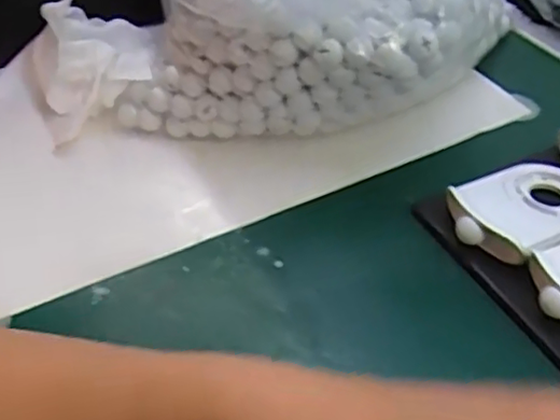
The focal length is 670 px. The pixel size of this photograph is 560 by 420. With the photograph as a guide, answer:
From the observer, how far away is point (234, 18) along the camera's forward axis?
393 mm

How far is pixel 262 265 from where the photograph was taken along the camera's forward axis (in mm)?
378

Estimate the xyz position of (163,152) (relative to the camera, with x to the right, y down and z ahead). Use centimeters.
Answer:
(-8.1, -4.0, 46.9)

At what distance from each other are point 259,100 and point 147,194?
0.421 ft

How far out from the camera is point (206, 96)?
0.44 m

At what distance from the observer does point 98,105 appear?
1.523ft

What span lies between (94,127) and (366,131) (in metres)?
0.19

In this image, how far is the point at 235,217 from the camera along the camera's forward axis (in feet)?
1.32

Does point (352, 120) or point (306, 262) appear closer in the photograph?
point (306, 262)

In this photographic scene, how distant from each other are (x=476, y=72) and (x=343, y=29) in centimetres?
14.9

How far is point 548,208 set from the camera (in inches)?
14.87

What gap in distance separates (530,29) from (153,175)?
1.093 ft

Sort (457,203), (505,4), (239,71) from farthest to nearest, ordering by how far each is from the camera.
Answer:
(505,4)
(239,71)
(457,203)

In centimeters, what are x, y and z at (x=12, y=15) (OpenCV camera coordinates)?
(-20.8, -15.1, 52.6)

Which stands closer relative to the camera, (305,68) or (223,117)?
(305,68)

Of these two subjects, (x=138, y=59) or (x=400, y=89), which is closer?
(x=400, y=89)

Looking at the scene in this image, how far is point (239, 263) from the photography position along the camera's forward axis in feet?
1.24

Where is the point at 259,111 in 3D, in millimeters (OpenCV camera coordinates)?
(-13, -62, 423)

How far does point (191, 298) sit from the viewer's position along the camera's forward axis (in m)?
0.37

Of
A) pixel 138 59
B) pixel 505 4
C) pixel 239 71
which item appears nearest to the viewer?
pixel 239 71

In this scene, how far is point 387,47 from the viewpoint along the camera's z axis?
14.81 inches

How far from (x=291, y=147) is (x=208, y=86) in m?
0.07

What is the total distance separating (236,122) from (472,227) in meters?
0.17
